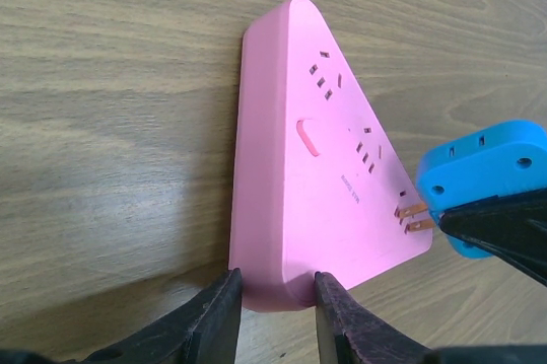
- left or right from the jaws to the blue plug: Right.
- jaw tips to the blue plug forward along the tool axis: 42 millimetres.
